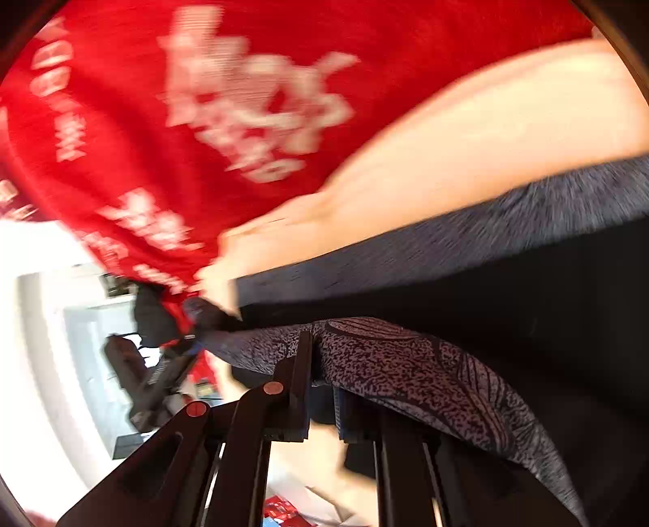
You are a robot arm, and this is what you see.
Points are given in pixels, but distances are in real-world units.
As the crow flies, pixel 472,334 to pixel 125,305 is 3591 mm.
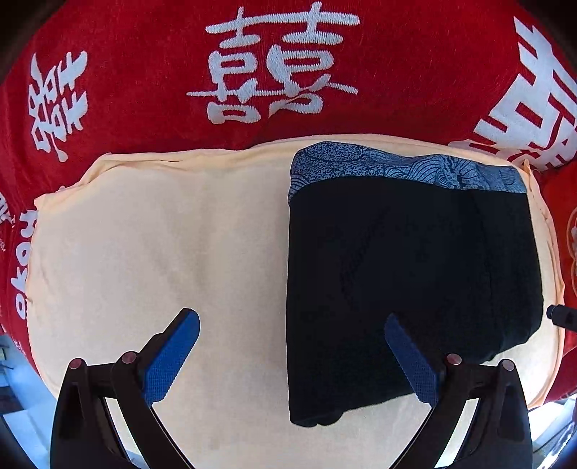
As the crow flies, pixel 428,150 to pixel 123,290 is 430 mm.
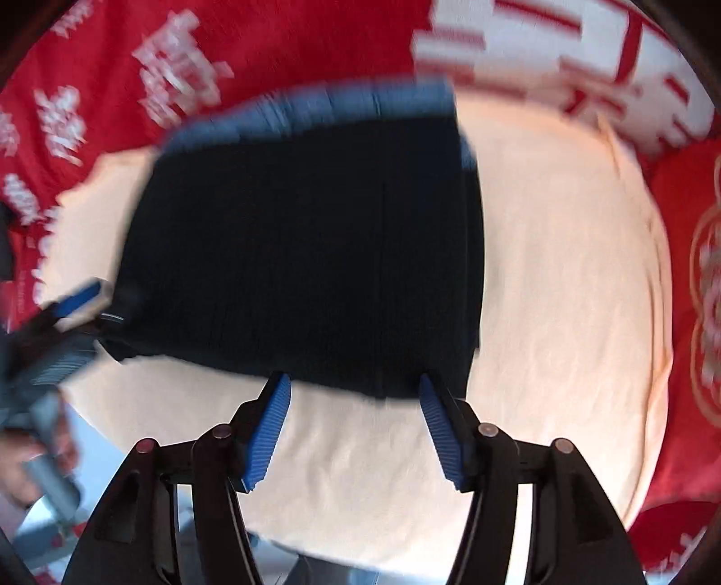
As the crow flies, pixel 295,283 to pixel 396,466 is 135 mm.
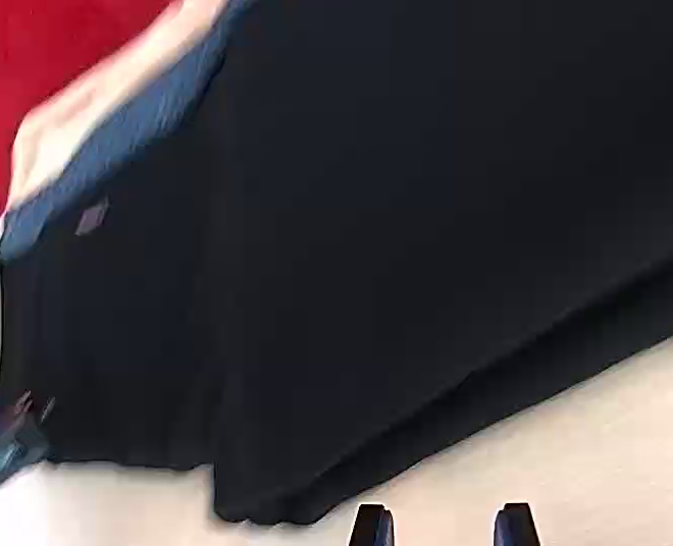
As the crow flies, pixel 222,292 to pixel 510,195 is 127 mm.
